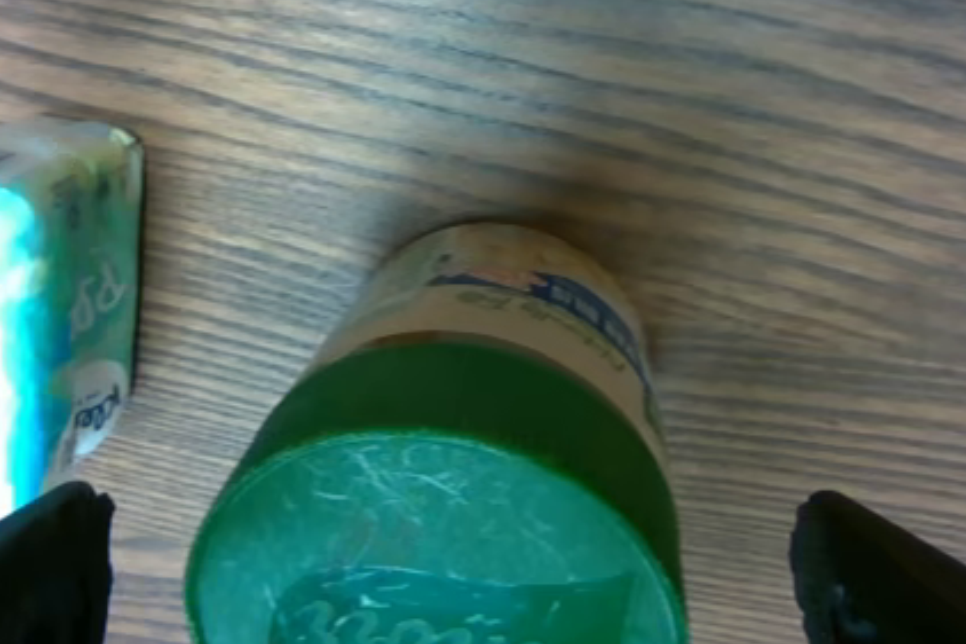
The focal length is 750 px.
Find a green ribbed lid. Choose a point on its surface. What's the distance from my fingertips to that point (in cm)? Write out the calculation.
Where the fingertips would meet: at (465, 526), depth ≈ 9.5 cm
Green ribbed lid: at (440, 530), depth ≈ 8.8 cm
Ahead = object depth - fingertip depth = 8.8 - 9.5 = -0.7 cm
Right of the fingertips ≈ -0.3 cm
Down from the fingertips ≈ -0.2 cm
Total distance = √(ahead² + right² + down²) = √((-0.7)² + (-0.3)² + (-0.2)²) = 0.8 cm
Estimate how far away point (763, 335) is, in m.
0.162
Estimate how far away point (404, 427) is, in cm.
8.6
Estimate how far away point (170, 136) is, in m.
0.166
